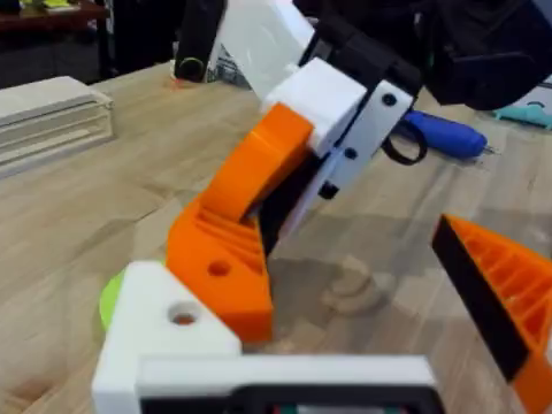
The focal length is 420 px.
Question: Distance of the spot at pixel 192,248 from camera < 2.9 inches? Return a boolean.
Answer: false

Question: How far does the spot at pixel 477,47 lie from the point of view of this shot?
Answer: 292 millimeters

